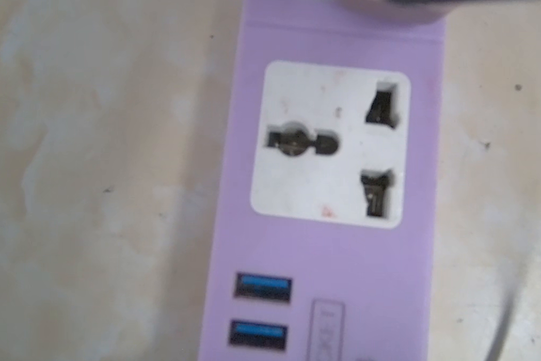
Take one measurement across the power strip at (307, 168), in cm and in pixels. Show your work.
Physical size: about 4.4 cm
Edge pixels: (222, 162), (436, 179)
Size in the image = sqrt((436 - 222)^2 + (179 - 162)^2) = 215 px
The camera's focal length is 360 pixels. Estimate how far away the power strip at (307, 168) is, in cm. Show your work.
Depth = focal length * physical size / size in the image = 360 * 4.4 / 215 = 7.4 cm
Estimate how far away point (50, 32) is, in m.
0.108
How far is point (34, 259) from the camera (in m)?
0.100
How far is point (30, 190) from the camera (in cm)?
10.2
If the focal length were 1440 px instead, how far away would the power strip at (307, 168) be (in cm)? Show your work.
Depth = focal length * physical size / size in the image = 1440 * 4.4 / 215 = 29.5 cm
